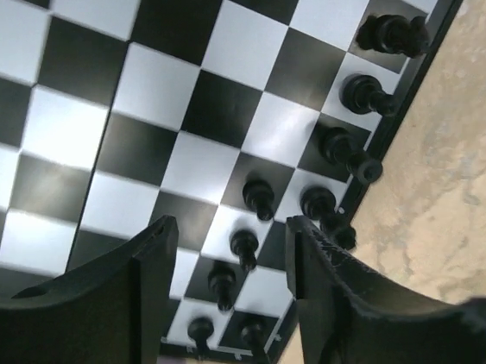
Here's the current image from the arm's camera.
Sighting down the gripper, is the black pawn within 3cm of that line? Answer yes or no. -> no
What's the fingertip-to-target distance if the target is the board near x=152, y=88? -> ~7.3cm
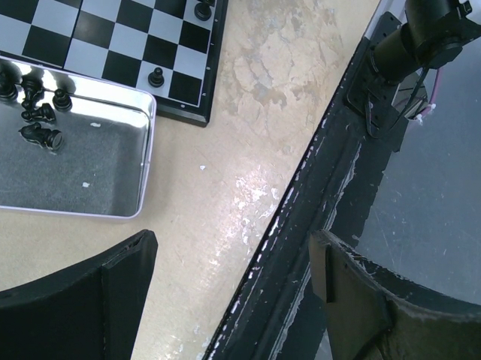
What's the fingertip-to-target distance if the target is the silver tin near x=80, y=172? -> ~21.1cm
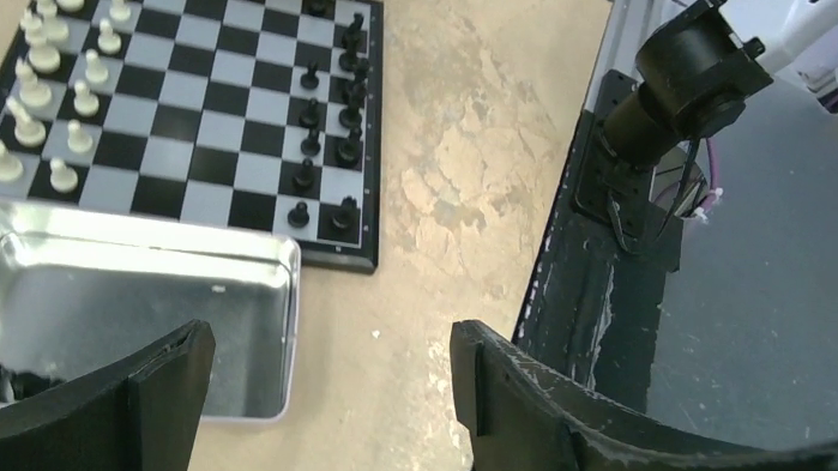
What's the fingertip-to-target distance if the target is the silver tin near x=89, y=300? -> ~24.4cm
